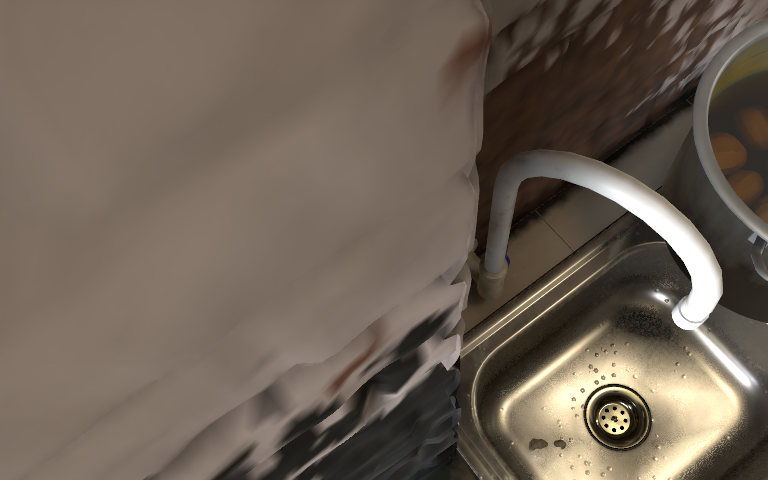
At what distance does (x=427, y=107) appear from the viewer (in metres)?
0.158

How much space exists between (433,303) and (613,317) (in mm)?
879

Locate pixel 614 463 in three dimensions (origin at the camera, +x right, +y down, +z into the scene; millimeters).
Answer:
(331, 321, 1011)

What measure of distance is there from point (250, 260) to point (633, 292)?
1024mm

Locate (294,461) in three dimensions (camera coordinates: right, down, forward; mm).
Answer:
(-44, 108, 345)

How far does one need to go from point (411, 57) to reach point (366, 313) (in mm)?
117

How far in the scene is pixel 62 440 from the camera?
17.4cm

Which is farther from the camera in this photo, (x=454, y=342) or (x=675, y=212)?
(x=675, y=212)

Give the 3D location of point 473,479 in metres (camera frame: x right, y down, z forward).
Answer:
(0.112, 0.300, 0.883)

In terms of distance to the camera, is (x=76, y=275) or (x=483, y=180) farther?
(x=483, y=180)

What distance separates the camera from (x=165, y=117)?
0.111m

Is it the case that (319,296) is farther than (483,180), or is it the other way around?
(483,180)

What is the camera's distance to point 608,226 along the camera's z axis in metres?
1.001

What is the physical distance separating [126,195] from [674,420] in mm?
1054

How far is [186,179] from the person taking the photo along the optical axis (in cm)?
12.8

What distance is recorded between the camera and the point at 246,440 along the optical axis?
0.274 meters

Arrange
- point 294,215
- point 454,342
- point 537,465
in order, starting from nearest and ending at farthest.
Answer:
point 294,215, point 454,342, point 537,465

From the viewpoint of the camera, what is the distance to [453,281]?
0.277 meters

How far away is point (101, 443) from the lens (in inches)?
7.71

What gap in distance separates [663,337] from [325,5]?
1.071 m

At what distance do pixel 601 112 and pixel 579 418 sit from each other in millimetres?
451

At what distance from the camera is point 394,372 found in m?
0.347

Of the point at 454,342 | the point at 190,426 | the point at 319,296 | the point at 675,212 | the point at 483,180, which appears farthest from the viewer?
the point at 483,180
